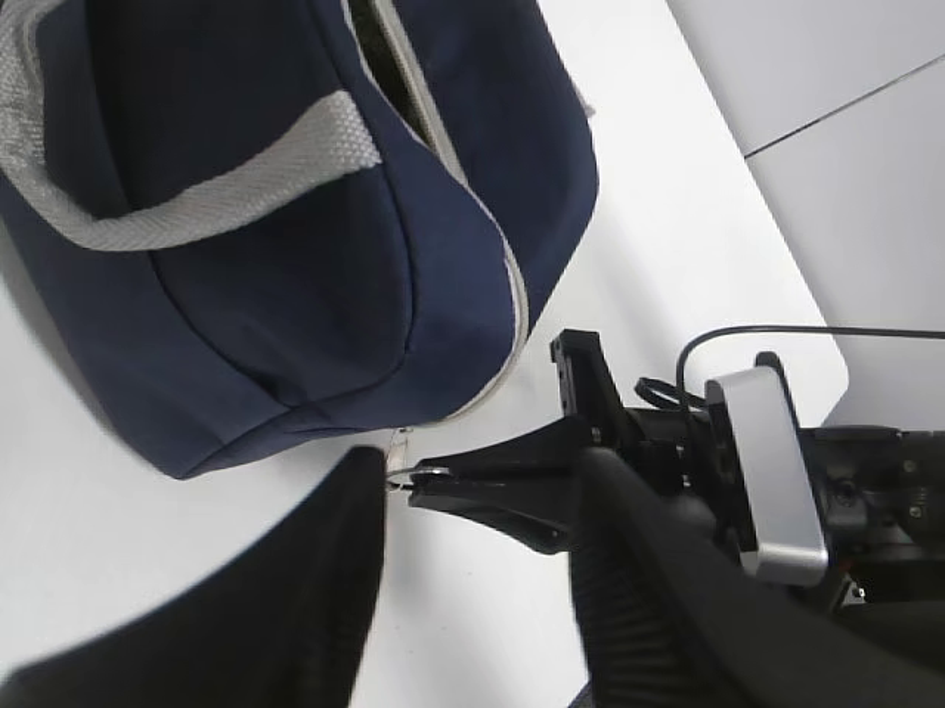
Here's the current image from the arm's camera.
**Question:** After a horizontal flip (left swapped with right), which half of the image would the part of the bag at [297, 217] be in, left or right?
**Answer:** Right

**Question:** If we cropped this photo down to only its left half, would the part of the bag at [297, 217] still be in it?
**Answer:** Yes

